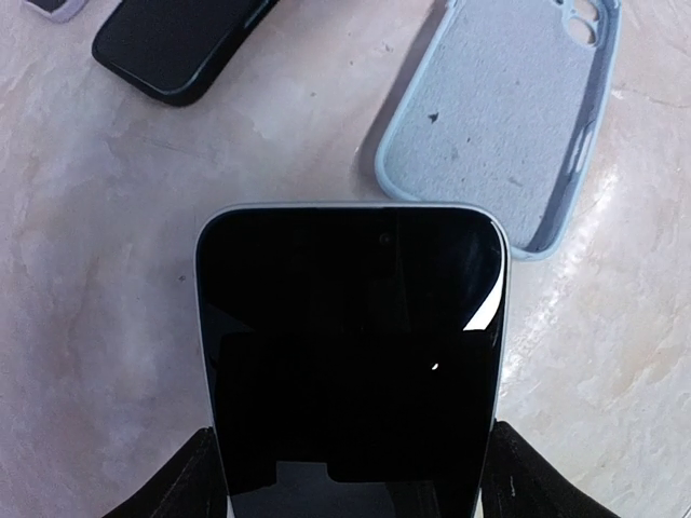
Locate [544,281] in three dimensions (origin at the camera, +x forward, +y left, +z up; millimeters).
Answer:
(137, -78, -8)

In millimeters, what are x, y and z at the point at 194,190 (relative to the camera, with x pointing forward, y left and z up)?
(144, 61, 28)

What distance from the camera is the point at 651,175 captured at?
13.4cm

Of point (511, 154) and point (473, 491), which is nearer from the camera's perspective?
point (473, 491)

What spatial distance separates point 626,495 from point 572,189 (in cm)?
16.3

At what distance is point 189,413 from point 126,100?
144mm

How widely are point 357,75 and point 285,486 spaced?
146 mm

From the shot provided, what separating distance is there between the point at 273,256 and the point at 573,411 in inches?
5.67

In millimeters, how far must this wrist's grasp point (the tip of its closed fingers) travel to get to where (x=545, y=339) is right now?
92

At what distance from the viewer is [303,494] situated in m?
0.090

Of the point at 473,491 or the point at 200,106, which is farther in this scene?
the point at 200,106

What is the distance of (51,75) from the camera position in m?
0.149

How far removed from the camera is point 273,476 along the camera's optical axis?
9.0cm

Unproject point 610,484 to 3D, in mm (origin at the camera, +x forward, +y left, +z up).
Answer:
(135, -132, -112)

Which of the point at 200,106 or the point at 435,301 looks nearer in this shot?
the point at 435,301

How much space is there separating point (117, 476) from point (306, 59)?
0.217m

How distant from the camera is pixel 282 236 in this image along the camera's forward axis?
8.0 cm

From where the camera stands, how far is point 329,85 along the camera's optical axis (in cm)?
14.1

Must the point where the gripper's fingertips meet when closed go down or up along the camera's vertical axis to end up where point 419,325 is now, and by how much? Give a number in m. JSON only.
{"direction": "up", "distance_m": 0.036}

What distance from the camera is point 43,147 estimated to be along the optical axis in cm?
14.9

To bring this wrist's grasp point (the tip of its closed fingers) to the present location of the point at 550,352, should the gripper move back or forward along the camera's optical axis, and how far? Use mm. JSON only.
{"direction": "forward", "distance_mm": 43}

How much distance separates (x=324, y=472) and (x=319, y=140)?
114 mm

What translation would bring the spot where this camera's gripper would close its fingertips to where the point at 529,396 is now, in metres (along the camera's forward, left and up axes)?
(0.044, -0.074, -0.006)

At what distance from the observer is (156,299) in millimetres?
145

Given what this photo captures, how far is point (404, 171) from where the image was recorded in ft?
0.452
